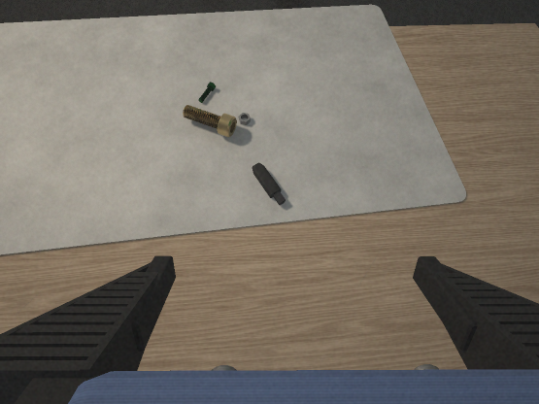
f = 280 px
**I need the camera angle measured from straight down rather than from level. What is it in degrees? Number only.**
22

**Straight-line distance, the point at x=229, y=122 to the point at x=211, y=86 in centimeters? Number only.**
7.6

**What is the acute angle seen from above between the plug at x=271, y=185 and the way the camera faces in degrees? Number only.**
36

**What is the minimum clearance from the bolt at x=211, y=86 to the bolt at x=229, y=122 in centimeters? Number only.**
1.8

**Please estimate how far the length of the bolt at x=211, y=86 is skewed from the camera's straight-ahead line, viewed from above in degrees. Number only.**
22

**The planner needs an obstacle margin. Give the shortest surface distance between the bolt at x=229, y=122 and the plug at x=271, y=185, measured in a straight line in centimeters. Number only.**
4.8

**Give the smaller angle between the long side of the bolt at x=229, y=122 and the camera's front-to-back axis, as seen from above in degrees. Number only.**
71

